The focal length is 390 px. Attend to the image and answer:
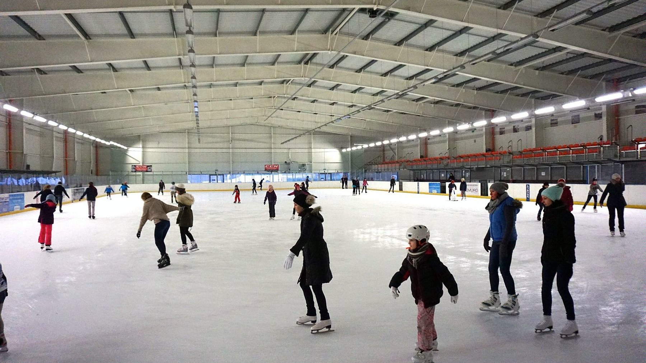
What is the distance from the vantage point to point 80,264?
724 cm

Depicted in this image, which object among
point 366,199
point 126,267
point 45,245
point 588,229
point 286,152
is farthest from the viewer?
point 286,152

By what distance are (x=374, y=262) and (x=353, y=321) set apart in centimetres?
296

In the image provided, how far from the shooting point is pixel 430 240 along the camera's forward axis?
9.33 meters

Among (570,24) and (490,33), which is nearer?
(570,24)

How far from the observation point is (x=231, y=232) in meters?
11.0

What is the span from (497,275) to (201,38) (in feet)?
51.6

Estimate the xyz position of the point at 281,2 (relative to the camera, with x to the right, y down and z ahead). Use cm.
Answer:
(-131, -570, 1250)

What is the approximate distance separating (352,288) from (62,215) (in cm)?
1675

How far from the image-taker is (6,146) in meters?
23.7

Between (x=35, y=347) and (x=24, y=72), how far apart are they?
2122cm

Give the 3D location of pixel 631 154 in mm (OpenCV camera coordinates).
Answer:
(15215, -1354, 19391)

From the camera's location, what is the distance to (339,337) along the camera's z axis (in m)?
3.69

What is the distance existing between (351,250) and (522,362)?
502 centimetres

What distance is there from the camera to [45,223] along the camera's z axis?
8.36m

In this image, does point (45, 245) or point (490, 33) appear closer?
point (45, 245)

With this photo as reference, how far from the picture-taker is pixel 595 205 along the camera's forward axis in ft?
50.6

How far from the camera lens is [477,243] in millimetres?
8852

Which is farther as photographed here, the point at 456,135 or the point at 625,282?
the point at 456,135

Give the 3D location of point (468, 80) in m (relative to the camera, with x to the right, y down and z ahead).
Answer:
(9.07, -6.32, 24.50)

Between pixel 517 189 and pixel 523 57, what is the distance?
8.00 meters

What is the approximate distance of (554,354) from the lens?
3.30 meters

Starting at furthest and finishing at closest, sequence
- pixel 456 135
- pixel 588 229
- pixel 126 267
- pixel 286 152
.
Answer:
pixel 286 152
pixel 456 135
pixel 588 229
pixel 126 267
